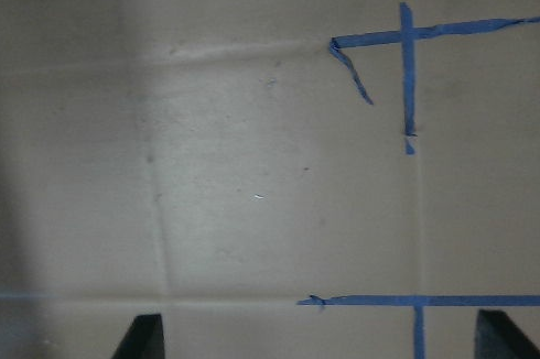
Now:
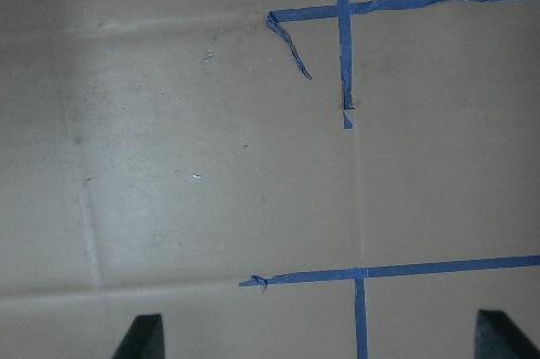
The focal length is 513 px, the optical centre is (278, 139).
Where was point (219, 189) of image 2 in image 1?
[280, 210]
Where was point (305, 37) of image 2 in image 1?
[367, 63]
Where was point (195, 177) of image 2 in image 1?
[257, 198]
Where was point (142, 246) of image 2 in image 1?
[206, 261]
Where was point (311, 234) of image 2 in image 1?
[370, 257]
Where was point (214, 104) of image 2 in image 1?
[276, 127]
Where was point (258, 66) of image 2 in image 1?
[320, 91]
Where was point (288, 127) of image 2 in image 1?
[349, 151]
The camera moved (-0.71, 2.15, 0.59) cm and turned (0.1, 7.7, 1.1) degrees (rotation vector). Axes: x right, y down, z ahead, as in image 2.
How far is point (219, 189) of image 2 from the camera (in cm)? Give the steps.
In image 1: (280, 210)
Lens distortion: small
Without the rotation = (280, 210) rotated by (-0.1, -7.7, -1.1) degrees = (212, 212)
Shift in y = 212 - 189 = 23 px
Pixels from centre = 212 - 139 = 73 px
Depth = (focal length * move down - pixels from centre * move ahead) / shift = (513 * 2.15 - 73 * 0.59) / 23 = (1102.95 - 43.07) / 23 = 1059.88 / 23 = 46.1 cm
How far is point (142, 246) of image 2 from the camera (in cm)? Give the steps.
In image 1: (206, 261)
Lens distortion: small
Without the rotation = (206, 261) rotated by (-0.1, -7.7, -1.1) degrees = (136, 267)
Shift in y = 267 - 246 = 21 px
Pixels from centre = 267 - 139 = 128 px
Depth = (focal length * move down - pixels from centre * move ahead) / shift = (513 * 2.15 - 128 * 0.59) / 21 = (1102.95 - 75.52) / 21 = 1027.43 / 21 = 48.9 cm
